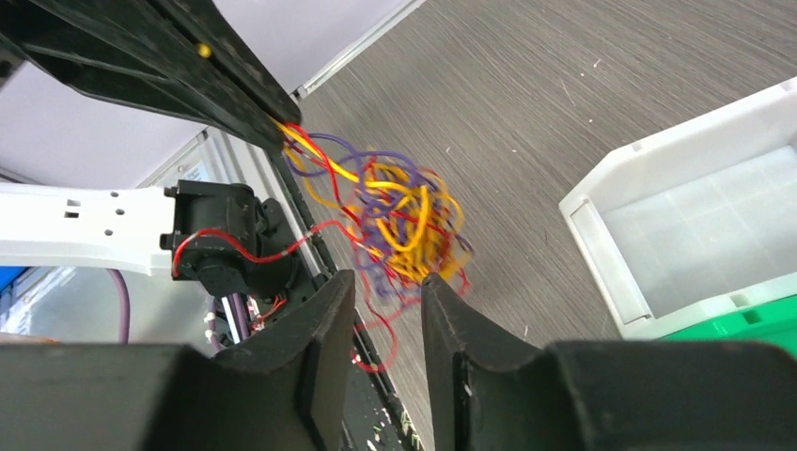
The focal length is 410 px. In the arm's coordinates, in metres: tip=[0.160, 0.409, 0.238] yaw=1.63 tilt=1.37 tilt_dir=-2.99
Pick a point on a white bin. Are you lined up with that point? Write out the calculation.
White bin: pixel (679, 211)
Spot straight below the gripper: (497, 366)
Offset right in the picture ≈ 0.157 m
Offset up in the picture ≈ 0.106 m
Picture right, in the arm's axes = (cos(yaw), sin(yaw)) = (cos(1.63), sin(1.63)) = (-0.059, 0.998)
Picture up, in the arm's axes = (-sin(yaw), cos(yaw)) = (-0.998, -0.059)
Move = offset right × picture right + offset up × picture up = 0.157 × (-0.059, 0.998) + 0.106 × (-0.998, -0.059) = (-0.115, 0.150) m
Target = tip + move = (0.160, 0.409) + (-0.115, 0.150) = (0.045, 0.559) m
Distance to move = √((-0.115)² + 0.150²) = 0.189 m
Lined up (within 0.02 m)? 0.189 ≥ 0.02, so no
